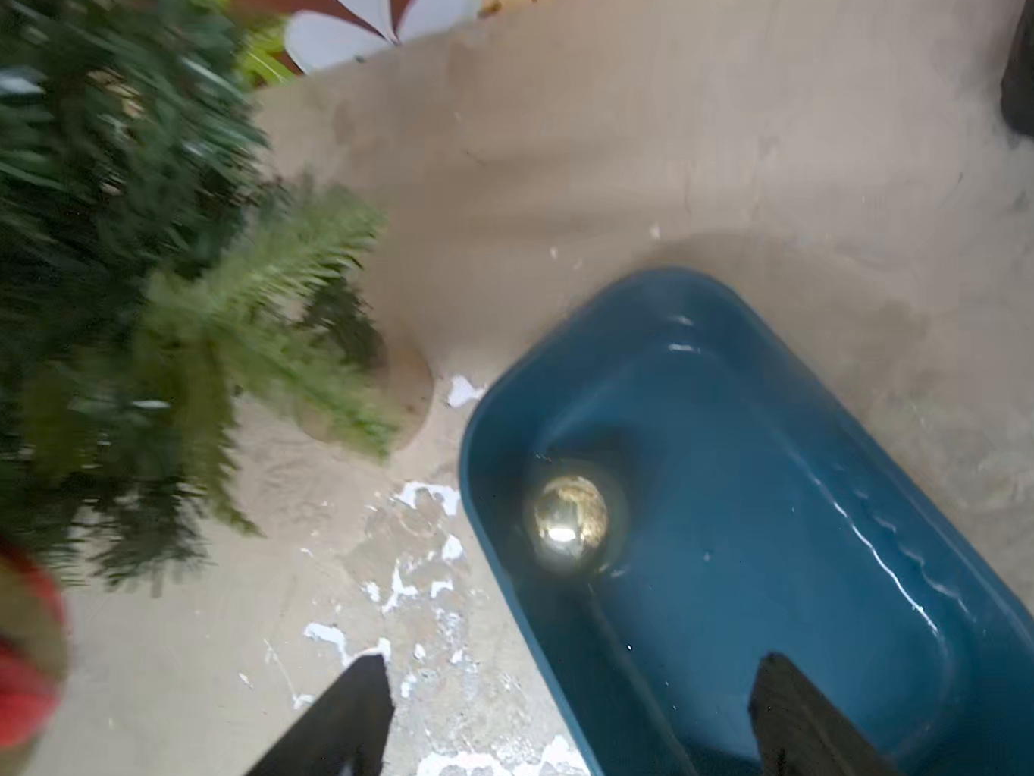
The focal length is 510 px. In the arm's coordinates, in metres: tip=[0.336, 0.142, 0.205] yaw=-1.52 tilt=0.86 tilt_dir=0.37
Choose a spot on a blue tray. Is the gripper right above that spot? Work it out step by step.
Blue tray: at (790, 550)
Spot straight below the gripper: (694, 625)
Offset right in the picture ≈ 0.050 m
Offset up in the picture ≈ 0.035 m
Picture right, in the arm's axes = (cos(yaw), sin(yaw)) = (cos(-1.52), sin(-1.52)) = (0.051, -0.999)
Picture up, in the arm's axes = (-sin(yaw), cos(yaw)) = (0.999, 0.051)
Move = offset right · picture right + offset up · picture up = 0.050 · (0.051, -0.999) + 0.035 · (0.999, 0.051) = (0.038, -0.048) m
Goal = tip + move = (0.336, 0.142) + (0.038, -0.048) = (0.374, 0.094) m
Length of the move = √(0.038² + (-0.048)²) = 0.061 m
Lined up (within 0.02 m)? 0.061 ≥ 0.02, so no
